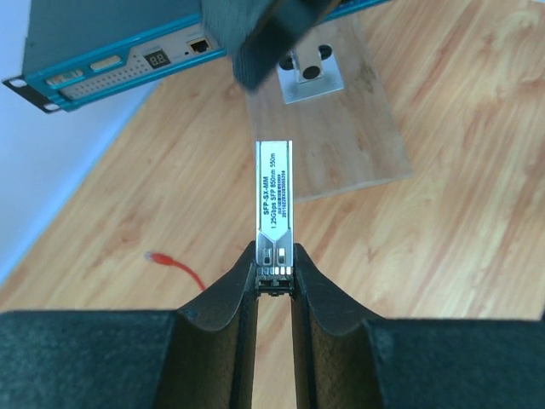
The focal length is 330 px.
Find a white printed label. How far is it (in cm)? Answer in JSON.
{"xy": [275, 225], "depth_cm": 11.8}
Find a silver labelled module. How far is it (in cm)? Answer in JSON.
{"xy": [273, 155], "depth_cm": 11.6}
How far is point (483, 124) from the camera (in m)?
0.481
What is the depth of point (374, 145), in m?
0.493
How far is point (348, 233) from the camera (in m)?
0.467
